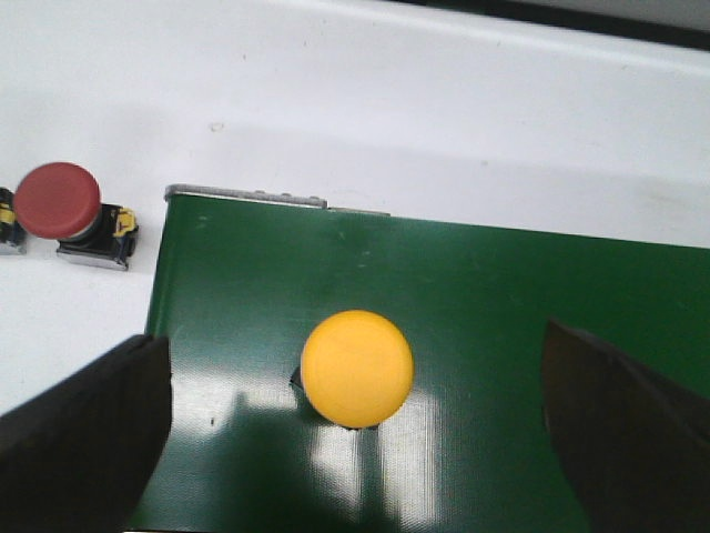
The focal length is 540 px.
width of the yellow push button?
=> approx. 1.4 in
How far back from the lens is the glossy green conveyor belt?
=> approx. 10.2 in
